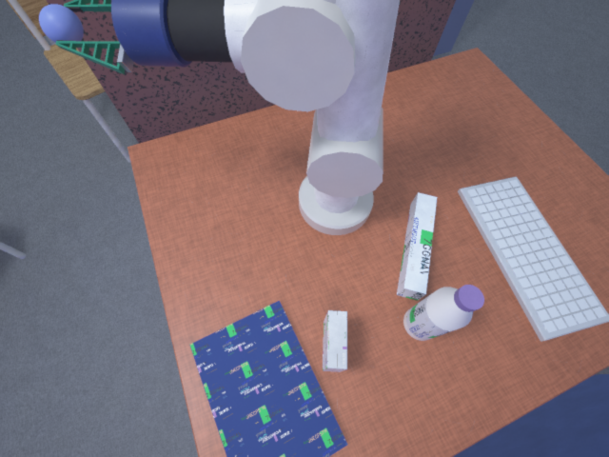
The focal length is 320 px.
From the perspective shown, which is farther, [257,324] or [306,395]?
[257,324]

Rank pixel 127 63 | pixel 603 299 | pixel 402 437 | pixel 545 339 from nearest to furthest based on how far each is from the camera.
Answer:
pixel 127 63
pixel 402 437
pixel 545 339
pixel 603 299

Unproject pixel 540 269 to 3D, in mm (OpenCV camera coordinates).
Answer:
(419, 73, 562)

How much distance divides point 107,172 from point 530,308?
1958 mm

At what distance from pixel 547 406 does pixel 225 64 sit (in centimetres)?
120.2

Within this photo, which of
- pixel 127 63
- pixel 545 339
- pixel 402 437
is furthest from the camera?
pixel 545 339

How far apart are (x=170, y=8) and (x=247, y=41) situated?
96 millimetres

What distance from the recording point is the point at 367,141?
423 mm

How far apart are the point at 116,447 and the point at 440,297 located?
138.9 centimetres

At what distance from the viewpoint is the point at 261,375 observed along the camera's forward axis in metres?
0.484

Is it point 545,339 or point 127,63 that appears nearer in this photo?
point 127,63

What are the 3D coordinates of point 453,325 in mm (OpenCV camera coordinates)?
(191, 124, 407)

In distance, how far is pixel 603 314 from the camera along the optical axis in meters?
0.529

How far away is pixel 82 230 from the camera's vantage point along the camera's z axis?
1590 millimetres

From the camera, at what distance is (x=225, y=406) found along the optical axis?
0.465 metres

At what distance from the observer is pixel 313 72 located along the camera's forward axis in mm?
306

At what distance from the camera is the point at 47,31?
346mm

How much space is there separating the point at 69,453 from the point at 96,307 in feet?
1.779

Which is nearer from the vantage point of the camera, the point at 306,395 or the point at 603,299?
the point at 306,395

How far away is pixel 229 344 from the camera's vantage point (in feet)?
1.649

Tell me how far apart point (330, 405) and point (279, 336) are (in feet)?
0.413

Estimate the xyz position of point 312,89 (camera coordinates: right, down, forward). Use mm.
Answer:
(8, -141, 323)

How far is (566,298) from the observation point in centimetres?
54.0
